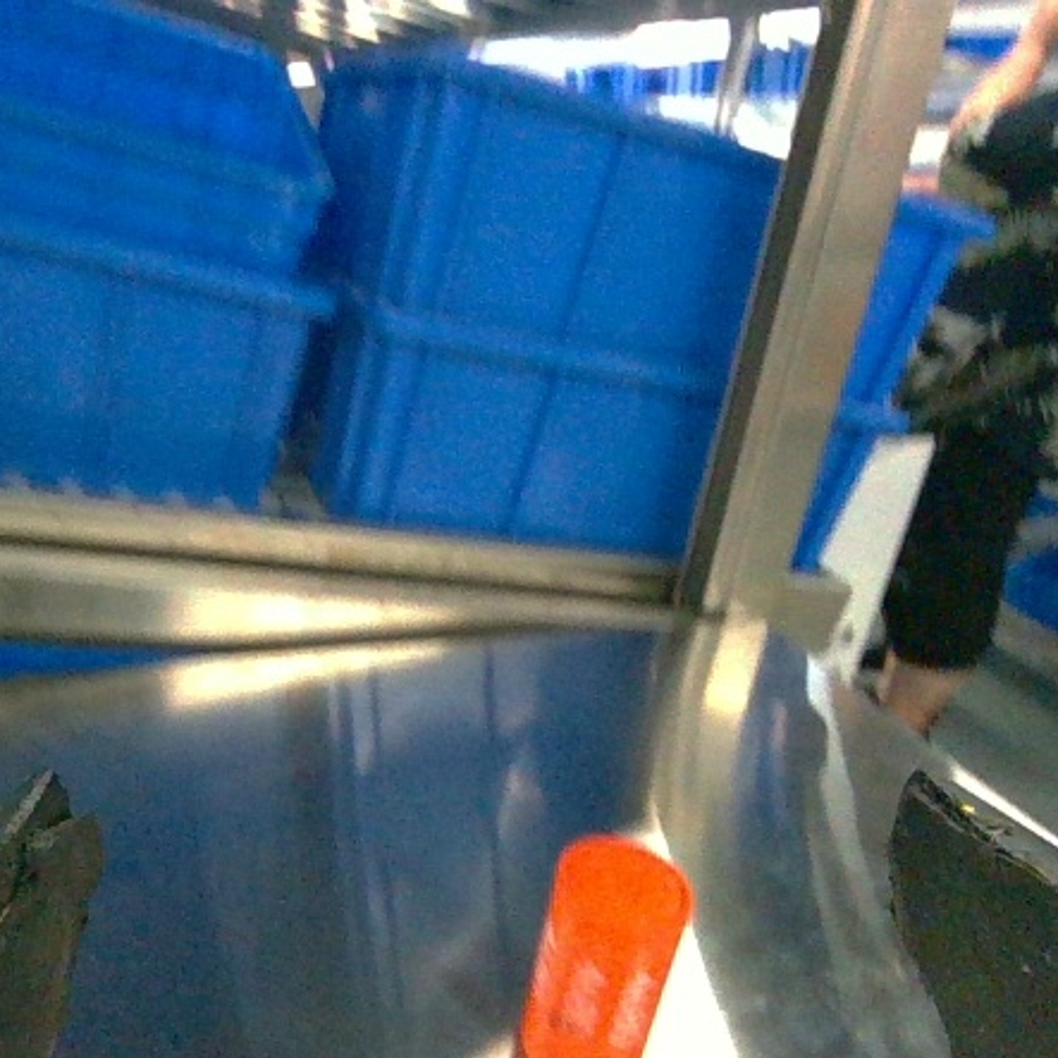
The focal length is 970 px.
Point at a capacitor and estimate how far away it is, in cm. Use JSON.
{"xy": [607, 966], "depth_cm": 32.2}
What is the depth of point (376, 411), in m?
0.665
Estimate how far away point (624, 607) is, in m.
0.752
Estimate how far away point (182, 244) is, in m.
0.637
